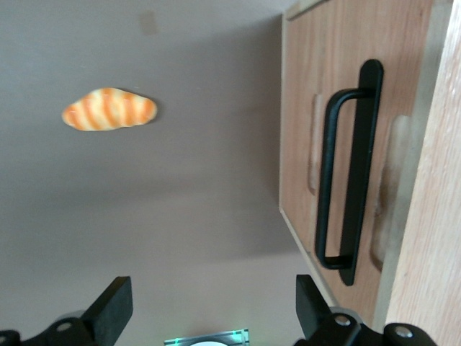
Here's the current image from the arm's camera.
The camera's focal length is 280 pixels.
Own-frame vertical end effector shift toward the roll ... up
the top drawer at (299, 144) vertical displacement from TCP boresight, wrist camera ... up by 5.9 centimetres
TCP advance needed to reach the top drawer ... 24.5 centimetres
the top drawer L/R of the gripper ... right
